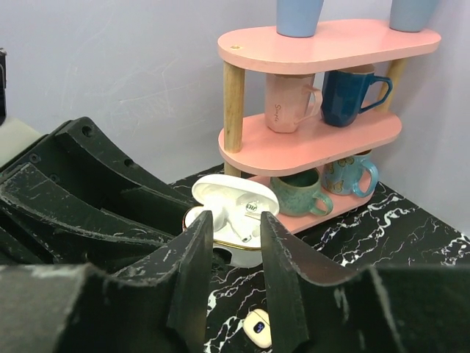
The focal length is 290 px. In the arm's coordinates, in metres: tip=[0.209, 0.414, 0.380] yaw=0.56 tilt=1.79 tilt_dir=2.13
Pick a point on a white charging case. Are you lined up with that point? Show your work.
White charging case: pixel (233, 193)
Going straight down, the gripper lands at: (234, 257)
Gap right in the picture ~ -0.001 m
Gap up in the picture ~ 0.025 m
Picture right, in the arm's axes = (cos(yaw), sin(yaw)) = (cos(0.56), sin(0.56)) = (0.847, 0.531)
Picture up, in the arm's axes = (-sin(yaw), cos(yaw)) = (-0.531, 0.847)
Move = gap right * picture right + gap up * picture up = -0.001 * (0.847, 0.531) + 0.025 * (-0.531, 0.847) = (-0.014, 0.021) m
New position = tip + move = (0.209, 0.414) + (-0.014, 0.021) = (0.195, 0.435) m
Length of the move = sqrt((-0.014)**2 + 0.021**2) = 0.025 m
Lined up (within 0.02 m)? 0.025 >= 0.02, so no
